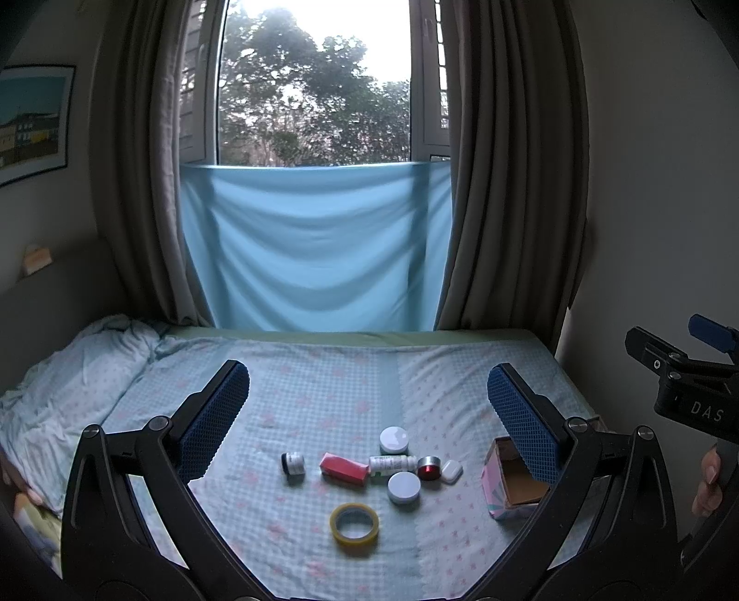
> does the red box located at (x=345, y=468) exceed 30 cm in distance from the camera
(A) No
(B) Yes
B
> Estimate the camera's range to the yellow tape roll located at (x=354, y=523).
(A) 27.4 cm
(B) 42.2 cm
B
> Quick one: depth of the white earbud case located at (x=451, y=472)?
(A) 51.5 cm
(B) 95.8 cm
A
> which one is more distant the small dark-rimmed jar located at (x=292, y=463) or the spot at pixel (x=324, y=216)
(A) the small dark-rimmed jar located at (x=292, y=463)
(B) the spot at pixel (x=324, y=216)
B
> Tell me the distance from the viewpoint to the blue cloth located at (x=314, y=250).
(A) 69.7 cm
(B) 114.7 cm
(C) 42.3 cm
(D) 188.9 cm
B
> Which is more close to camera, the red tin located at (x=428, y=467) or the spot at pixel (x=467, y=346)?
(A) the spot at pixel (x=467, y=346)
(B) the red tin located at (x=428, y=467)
B
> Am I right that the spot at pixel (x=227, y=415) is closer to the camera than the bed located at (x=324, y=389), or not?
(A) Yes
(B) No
A
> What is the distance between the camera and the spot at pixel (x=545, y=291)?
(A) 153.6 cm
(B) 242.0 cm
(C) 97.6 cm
C
